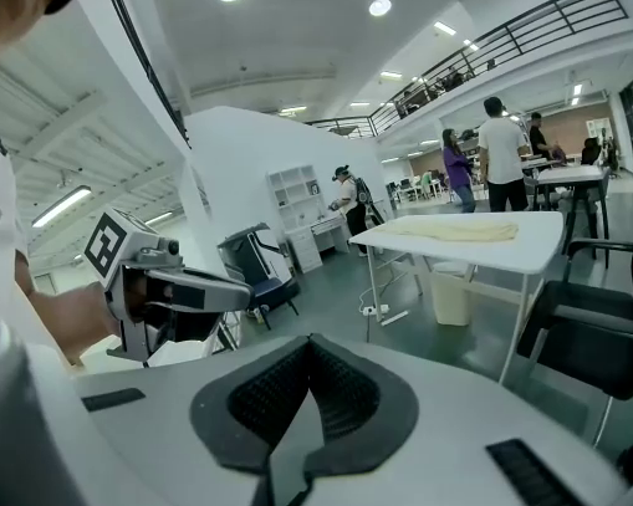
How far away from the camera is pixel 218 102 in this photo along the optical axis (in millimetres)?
5275

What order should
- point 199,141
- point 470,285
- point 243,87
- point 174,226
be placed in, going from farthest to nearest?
point 243,87 > point 174,226 > point 199,141 > point 470,285

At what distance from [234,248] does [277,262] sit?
23.73 inches

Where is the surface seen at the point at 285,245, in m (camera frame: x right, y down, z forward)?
(-0.557, -0.132, 3.331)

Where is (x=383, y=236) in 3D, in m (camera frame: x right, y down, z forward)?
(0.436, -0.102, 1.185)

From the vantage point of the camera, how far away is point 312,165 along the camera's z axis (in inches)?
146.05

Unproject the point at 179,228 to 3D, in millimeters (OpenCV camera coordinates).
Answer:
(-3496, -598, 4144)

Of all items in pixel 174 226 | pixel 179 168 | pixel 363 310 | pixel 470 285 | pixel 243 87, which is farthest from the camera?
pixel 243 87

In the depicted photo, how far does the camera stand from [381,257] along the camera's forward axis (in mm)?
2945

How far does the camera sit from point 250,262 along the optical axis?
224.9 cm

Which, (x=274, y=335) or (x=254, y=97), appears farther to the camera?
(x=254, y=97)

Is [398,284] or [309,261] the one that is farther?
[309,261]

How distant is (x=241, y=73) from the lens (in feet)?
14.237

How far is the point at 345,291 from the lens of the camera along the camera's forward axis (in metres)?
2.294

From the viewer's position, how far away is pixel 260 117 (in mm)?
3253

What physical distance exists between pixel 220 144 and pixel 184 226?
2.376 meters

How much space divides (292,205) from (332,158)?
1.493 metres

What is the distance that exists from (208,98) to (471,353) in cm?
866.3

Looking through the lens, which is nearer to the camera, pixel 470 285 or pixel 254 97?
pixel 470 285

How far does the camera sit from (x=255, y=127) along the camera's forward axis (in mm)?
3239

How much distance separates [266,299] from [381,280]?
1424 millimetres

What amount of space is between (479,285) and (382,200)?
3.635 m

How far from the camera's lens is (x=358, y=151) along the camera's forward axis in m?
4.269
